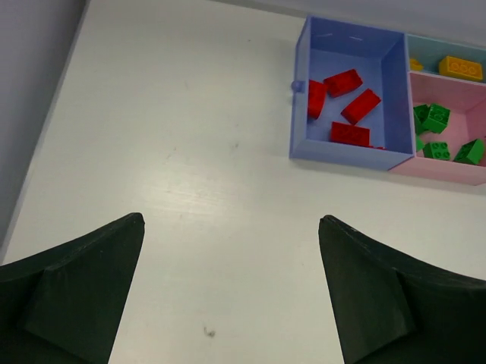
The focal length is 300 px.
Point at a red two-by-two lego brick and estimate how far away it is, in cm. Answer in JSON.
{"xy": [343, 133], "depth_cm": 47.4}
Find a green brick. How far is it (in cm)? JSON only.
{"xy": [436, 149], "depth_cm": 48.8}
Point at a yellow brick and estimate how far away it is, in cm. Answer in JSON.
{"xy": [454, 67], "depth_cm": 50.2}
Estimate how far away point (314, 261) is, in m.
0.43
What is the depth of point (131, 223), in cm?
13.3
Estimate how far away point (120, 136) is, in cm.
45.5
